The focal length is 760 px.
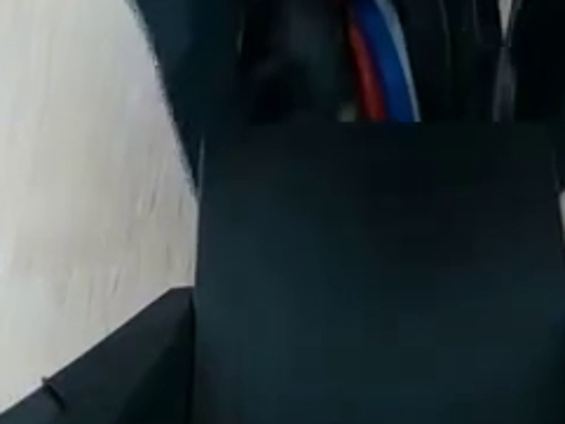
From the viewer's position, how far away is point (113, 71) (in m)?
0.189

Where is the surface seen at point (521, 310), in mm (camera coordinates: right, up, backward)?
(31, -13, -99)

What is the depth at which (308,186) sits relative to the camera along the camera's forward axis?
10.8cm

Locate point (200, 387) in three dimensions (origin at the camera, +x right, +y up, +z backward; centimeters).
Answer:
(-1.0, -2.2, -9.5)

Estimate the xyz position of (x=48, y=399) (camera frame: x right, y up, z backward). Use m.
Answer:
(-0.022, -0.018, -0.073)

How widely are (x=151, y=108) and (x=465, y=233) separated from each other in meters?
0.101

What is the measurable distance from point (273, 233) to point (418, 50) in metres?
0.056

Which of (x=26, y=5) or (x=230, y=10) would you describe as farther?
(x=26, y=5)

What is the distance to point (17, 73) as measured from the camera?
0.192 m

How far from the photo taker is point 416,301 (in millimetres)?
100

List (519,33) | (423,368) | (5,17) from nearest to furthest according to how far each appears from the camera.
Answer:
(423,368)
(519,33)
(5,17)

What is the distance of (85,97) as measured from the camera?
0.187 m

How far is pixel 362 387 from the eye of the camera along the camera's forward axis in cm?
9.5

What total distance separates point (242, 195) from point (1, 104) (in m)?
0.106

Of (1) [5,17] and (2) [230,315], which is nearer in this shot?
(2) [230,315]

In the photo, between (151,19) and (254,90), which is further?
(254,90)

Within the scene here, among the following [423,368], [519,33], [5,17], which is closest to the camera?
[423,368]

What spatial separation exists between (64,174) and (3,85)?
31 millimetres

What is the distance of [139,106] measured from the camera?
185 mm

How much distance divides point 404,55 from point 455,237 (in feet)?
0.148

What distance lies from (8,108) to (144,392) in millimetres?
132

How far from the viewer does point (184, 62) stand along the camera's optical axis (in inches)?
4.54

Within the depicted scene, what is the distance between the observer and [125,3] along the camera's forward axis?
19.6 cm
